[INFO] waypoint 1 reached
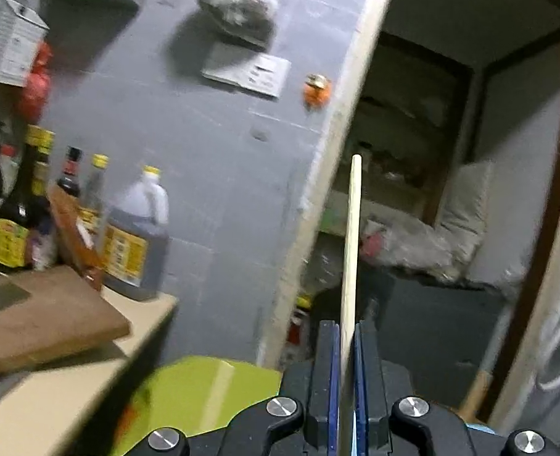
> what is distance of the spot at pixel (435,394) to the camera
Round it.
Roughly 123 centimeters.
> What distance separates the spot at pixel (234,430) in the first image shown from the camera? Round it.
Somewhere near 7 centimeters.
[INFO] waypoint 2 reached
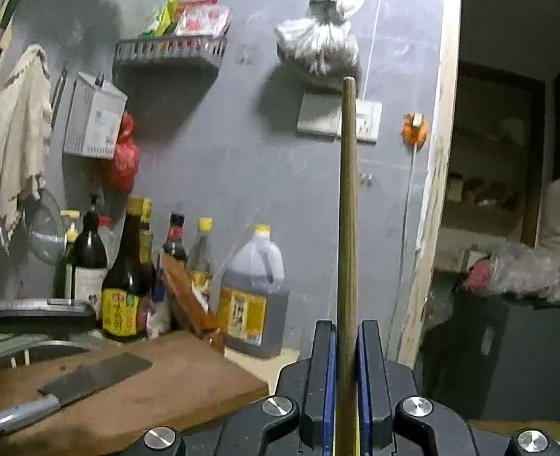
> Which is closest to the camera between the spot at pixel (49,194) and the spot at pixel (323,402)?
The spot at pixel (323,402), I think.
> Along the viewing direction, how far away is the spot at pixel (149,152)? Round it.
The spot at pixel (149,152) sits about 86 centimeters away.
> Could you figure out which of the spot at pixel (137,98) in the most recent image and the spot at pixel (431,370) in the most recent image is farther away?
Looks like the spot at pixel (431,370) in the most recent image.
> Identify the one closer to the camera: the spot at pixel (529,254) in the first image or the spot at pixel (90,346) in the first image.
The spot at pixel (90,346) in the first image.
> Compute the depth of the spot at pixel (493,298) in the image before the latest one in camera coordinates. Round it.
The camera is 122 centimeters from the spot at pixel (493,298) in the image before the latest one.
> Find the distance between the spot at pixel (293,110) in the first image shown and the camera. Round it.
About 77 centimeters.
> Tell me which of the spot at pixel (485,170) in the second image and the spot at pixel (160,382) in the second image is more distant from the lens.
The spot at pixel (485,170) in the second image, it's more distant.
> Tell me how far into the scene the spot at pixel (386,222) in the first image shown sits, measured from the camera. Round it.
Estimated at 208 centimeters.
